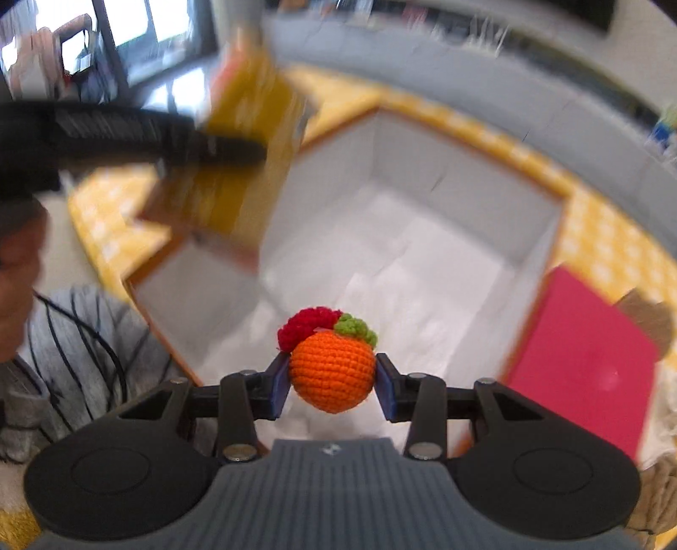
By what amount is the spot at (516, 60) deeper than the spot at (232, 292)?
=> 87.3 cm.
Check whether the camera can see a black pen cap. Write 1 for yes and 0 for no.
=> 0
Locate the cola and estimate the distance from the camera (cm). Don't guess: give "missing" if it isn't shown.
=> missing
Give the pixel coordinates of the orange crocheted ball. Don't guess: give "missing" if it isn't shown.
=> (332, 370)
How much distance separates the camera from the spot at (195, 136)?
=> 10.9 cm.
